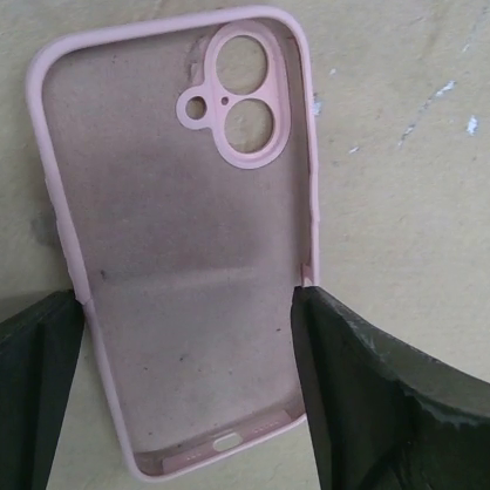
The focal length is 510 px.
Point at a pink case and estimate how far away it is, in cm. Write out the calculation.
Position in the image: (186, 215)
Edge pixels: (68, 268), (316, 212)
Size in pixels = √((316 - 68)² + (268 - 212)²) = 254 px
True size ≈ 8.3 cm
Depth = focal length × true size / size in pixels = 510 × 8.3 / 254 = 16.7 cm
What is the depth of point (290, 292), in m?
0.18
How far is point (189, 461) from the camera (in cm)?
18.4
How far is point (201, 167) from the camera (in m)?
0.15
